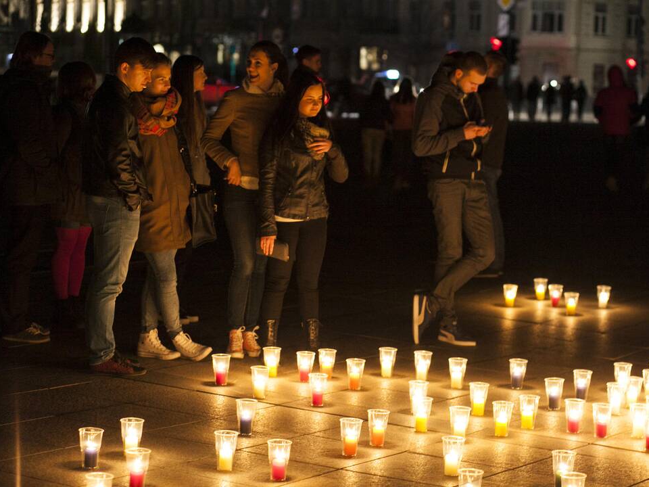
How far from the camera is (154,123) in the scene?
26.6ft

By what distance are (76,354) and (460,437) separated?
3.59 m

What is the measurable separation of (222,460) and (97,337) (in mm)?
2328

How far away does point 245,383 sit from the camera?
8010mm

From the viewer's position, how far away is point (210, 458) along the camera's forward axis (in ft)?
20.8

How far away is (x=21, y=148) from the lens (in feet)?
29.1

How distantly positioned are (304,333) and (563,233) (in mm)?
8665

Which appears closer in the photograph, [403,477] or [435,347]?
[403,477]

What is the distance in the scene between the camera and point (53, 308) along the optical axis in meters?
10.3

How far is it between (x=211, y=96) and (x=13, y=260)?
137 ft

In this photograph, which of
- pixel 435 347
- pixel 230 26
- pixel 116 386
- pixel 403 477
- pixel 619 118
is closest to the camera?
pixel 403 477

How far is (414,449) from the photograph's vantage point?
6.53m

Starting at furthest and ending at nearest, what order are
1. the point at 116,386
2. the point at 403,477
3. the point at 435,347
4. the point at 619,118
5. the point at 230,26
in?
the point at 230,26 > the point at 619,118 > the point at 435,347 > the point at 116,386 > the point at 403,477

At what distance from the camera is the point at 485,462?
6.33 m

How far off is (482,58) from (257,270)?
214 cm

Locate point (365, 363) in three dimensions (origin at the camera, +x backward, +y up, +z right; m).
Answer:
(-8.63, -0.77, 0.26)

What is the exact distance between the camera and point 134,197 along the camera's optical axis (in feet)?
25.7

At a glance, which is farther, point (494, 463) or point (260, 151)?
point (260, 151)

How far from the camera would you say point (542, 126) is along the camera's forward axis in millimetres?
51685

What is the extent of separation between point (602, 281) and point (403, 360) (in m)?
4.50

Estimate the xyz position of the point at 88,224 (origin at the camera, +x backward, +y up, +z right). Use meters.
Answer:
(-9.51, 0.14, -1.67)

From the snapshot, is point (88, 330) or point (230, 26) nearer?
point (88, 330)

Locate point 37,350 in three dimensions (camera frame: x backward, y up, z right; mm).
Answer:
(-8914, -705, -1901)
